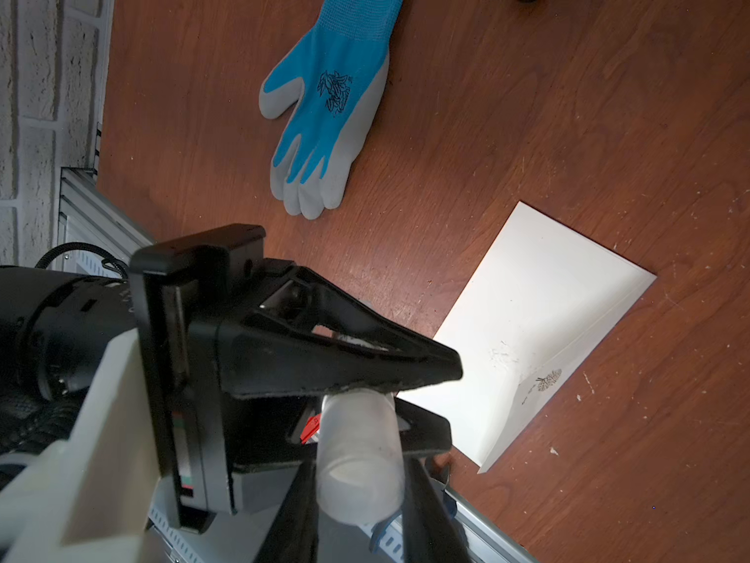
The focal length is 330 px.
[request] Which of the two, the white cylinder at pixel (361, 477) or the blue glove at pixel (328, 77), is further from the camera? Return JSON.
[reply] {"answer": "blue glove"}
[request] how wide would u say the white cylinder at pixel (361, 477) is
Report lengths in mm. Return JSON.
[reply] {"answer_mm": 22}
